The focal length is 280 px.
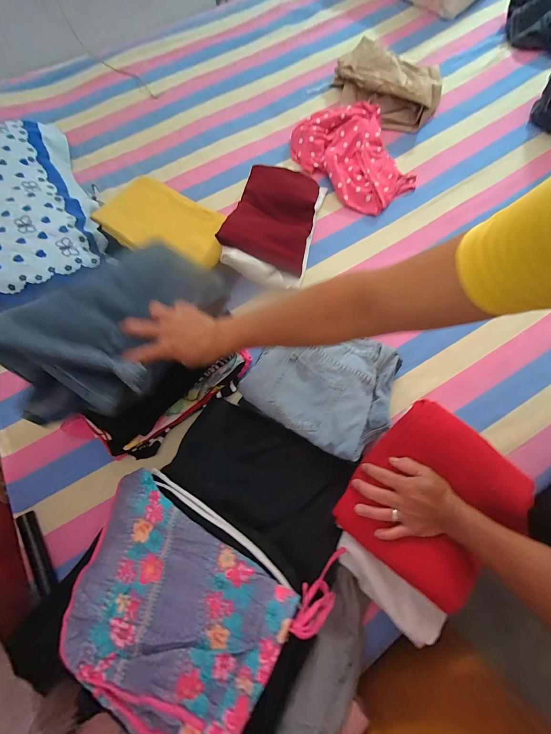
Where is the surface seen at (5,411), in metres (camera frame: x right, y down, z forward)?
(-0.513, 0.085, 0.541)

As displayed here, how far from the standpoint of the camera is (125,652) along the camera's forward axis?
1.162ft

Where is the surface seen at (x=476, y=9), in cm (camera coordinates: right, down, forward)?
(60.3, -107.4, 85.3)

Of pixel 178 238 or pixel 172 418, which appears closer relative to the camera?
pixel 172 418

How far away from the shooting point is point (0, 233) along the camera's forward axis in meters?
0.559

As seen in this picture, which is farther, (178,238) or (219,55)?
(219,55)

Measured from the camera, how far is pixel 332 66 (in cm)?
80.9

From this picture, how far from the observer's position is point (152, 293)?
443mm

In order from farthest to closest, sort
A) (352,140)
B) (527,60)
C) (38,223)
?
(527,60) → (352,140) → (38,223)

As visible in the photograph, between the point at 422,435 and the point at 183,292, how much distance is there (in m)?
0.448

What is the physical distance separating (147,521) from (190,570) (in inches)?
3.72

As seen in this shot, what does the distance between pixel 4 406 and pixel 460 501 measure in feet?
2.624

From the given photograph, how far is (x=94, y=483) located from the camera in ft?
1.679

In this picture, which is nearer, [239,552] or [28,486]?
[239,552]

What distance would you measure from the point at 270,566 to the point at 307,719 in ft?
0.525

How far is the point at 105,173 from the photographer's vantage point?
77.8 centimetres

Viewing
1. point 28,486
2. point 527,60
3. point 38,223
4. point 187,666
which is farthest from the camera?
point 527,60

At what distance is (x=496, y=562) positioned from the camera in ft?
1.115

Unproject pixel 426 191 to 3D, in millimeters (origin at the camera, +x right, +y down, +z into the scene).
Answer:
(378, -441, 712)

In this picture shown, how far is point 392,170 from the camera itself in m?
0.701

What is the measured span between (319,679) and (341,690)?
0.031 meters

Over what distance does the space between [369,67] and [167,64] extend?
0.614 m

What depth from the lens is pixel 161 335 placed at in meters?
0.387
